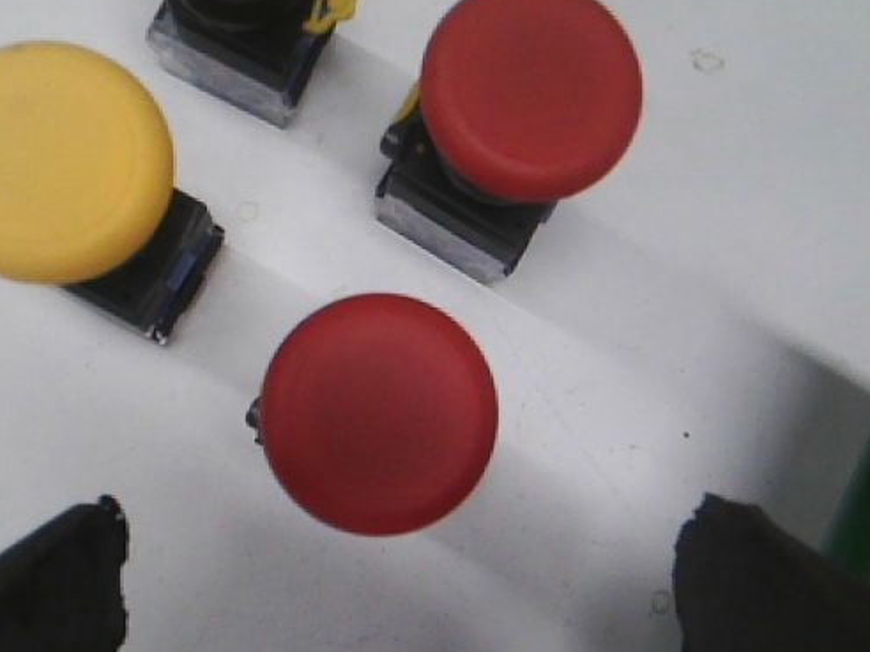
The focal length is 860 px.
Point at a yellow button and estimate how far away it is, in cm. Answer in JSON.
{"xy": [45, 149], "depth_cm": 13.4}
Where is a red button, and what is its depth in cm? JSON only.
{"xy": [379, 409], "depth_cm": 13.6}
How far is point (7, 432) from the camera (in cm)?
20.1
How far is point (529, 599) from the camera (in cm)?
21.1
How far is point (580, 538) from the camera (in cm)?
21.5
